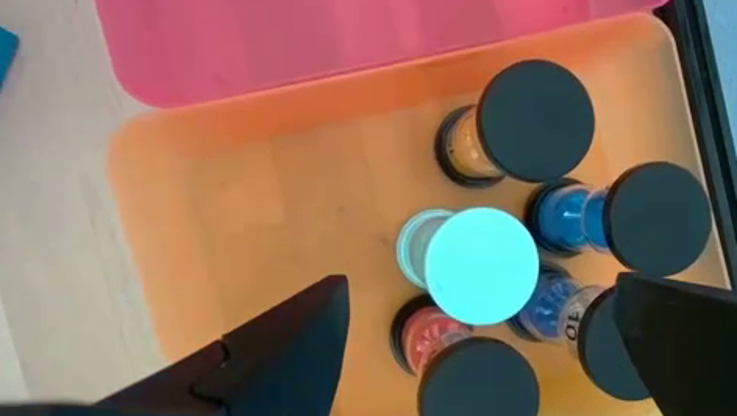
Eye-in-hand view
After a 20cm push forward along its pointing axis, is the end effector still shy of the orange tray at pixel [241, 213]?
Nope.

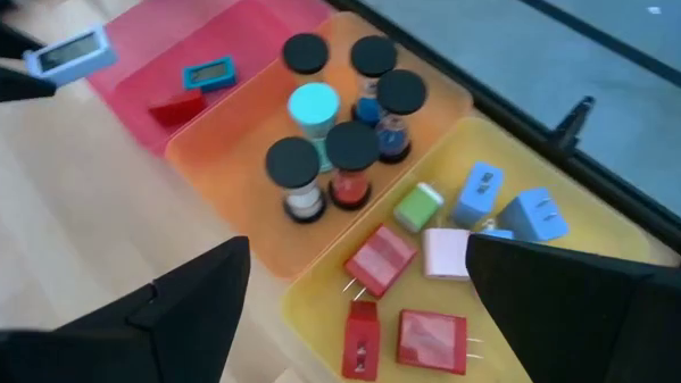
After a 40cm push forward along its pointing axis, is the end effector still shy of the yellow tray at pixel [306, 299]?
Nope.

